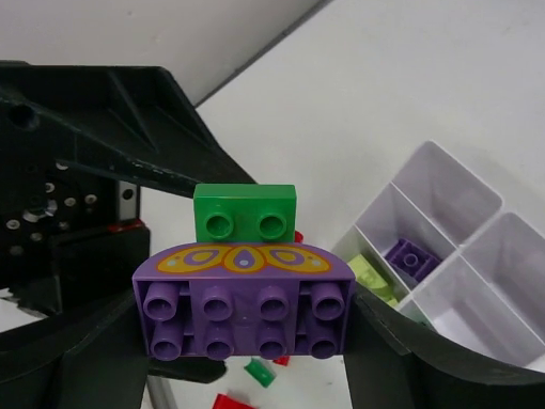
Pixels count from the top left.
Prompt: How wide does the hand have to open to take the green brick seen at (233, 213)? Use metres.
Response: A gripper closing on the green brick seen at (233, 213) needs an opening of about 0.018 metres.

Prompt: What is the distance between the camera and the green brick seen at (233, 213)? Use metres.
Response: The distance between the lens and the green brick seen at (233, 213) is 0.129 metres.

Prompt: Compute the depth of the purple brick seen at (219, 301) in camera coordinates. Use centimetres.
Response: In this image, the depth of the purple brick seen at (219, 301) is roughly 12.3 centimetres.

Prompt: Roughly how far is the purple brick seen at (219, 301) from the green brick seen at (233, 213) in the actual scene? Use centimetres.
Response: The straight-line distance between the purple brick seen at (219, 301) and the green brick seen at (233, 213) is 2.7 centimetres.

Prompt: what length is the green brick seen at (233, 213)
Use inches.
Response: The overall length of the green brick seen at (233, 213) works out to 1.2 inches.

